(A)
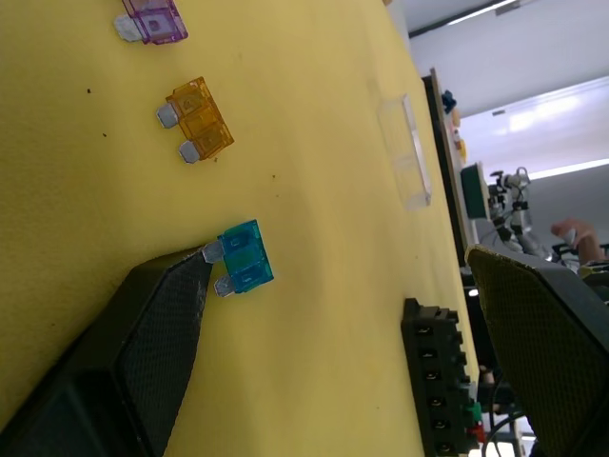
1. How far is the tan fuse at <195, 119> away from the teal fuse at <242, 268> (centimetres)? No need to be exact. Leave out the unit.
4
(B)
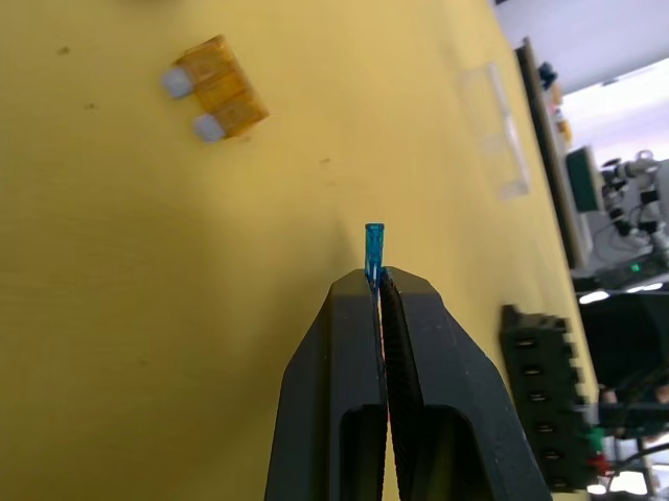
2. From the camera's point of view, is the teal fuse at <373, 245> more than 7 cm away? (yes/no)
Yes
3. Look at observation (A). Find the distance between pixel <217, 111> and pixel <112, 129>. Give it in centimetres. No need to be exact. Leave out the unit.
3
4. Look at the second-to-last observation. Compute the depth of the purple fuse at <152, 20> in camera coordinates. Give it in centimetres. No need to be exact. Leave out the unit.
9
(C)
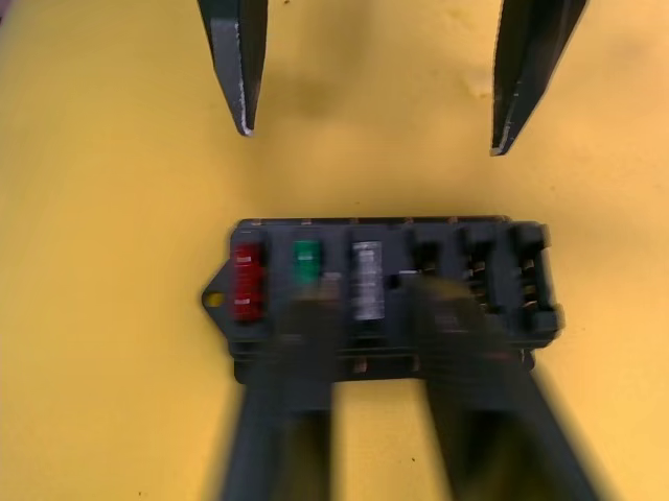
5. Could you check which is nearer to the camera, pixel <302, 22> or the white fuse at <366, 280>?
white fuse at <366, 280>
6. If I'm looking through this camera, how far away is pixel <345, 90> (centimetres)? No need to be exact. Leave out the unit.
16
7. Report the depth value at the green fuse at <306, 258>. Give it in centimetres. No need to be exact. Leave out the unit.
11
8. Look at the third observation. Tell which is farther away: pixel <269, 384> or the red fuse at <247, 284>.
red fuse at <247, 284>
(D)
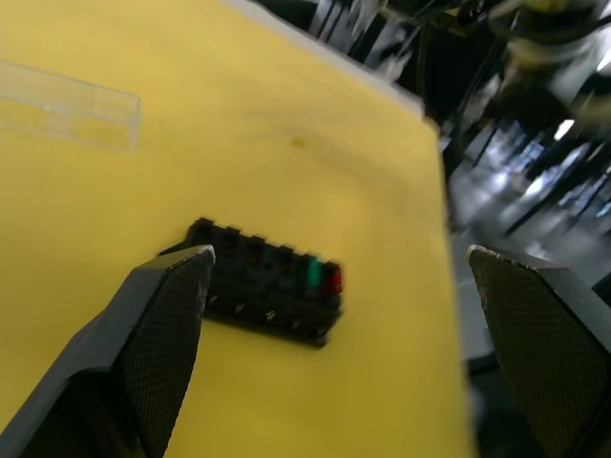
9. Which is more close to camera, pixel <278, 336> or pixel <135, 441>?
pixel <135, 441>
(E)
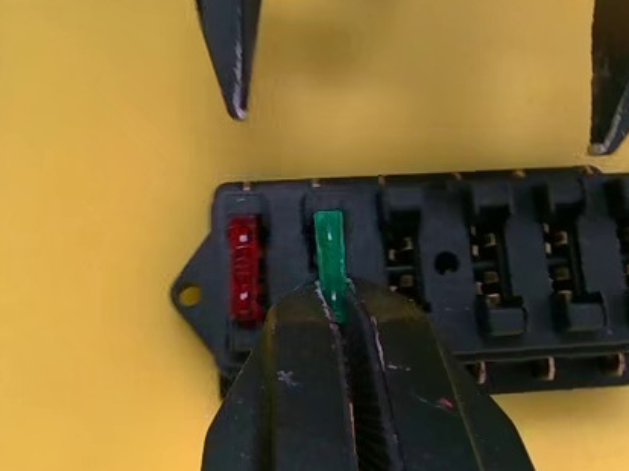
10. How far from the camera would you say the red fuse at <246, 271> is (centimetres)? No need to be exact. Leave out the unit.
12
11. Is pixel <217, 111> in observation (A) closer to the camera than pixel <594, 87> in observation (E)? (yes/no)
Yes
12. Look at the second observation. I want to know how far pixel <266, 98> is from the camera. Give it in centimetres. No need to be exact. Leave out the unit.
10
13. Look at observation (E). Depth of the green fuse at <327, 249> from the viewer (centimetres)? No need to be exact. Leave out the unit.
11
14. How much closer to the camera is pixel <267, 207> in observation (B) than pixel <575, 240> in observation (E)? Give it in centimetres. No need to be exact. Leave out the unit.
3
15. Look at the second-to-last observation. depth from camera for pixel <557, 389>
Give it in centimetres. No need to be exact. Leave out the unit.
7
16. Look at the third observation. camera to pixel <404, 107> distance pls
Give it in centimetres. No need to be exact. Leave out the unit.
16
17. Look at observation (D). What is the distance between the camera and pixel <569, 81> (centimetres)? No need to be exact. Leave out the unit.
30
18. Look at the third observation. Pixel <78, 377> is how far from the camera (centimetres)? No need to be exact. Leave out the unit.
12
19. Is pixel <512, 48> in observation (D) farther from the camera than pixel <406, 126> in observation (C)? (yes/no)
Yes
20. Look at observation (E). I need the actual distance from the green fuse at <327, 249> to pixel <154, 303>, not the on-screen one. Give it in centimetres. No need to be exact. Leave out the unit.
5
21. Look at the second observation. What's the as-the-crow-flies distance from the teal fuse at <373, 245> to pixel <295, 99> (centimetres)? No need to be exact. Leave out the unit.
5
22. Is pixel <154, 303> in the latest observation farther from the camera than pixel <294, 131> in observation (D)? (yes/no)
No
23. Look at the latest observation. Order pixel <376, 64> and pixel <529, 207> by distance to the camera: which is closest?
pixel <529, 207>
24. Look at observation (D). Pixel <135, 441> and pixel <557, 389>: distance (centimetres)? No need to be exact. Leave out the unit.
7
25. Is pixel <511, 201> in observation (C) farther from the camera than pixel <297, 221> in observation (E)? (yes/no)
Yes
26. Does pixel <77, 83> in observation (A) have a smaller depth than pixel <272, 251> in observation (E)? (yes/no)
Yes
